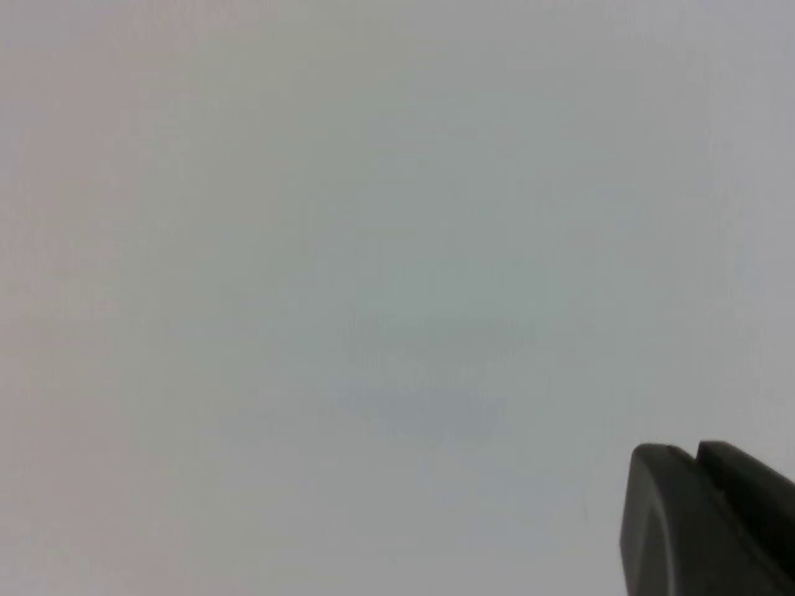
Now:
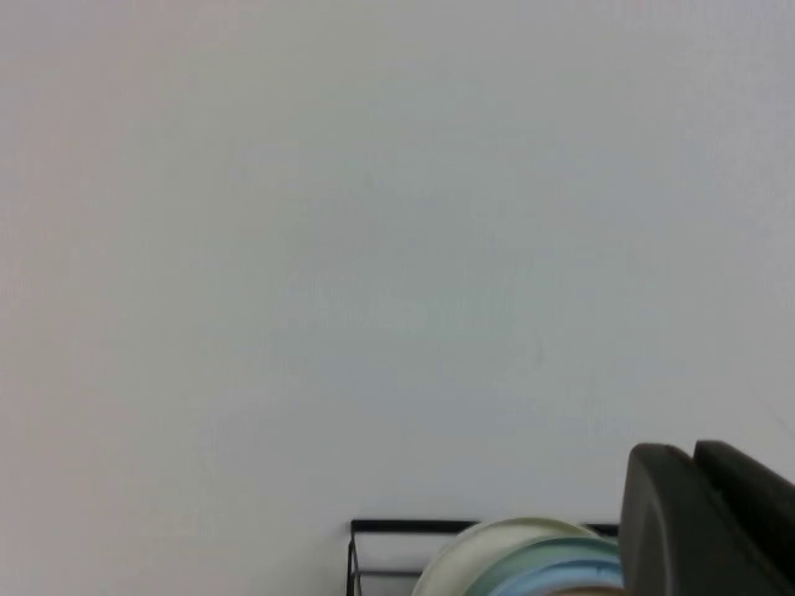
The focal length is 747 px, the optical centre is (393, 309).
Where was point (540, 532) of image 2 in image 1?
out of view
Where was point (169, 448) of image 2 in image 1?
out of view
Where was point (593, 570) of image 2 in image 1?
out of view
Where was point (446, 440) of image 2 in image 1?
out of view
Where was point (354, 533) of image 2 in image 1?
out of view
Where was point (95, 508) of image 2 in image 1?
out of view
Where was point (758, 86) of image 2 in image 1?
out of view
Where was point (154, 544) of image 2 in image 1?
out of view
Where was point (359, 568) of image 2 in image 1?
out of view
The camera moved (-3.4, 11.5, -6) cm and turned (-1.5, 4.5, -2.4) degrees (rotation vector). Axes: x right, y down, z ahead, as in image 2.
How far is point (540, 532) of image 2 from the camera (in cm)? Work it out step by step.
Match in image 1: out of view, so can't triangulate
Depth ≈ 57.0 cm
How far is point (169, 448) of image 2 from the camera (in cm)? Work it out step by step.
Match in image 1: out of view, so can't triangulate
Depth ≈ 61.7 cm
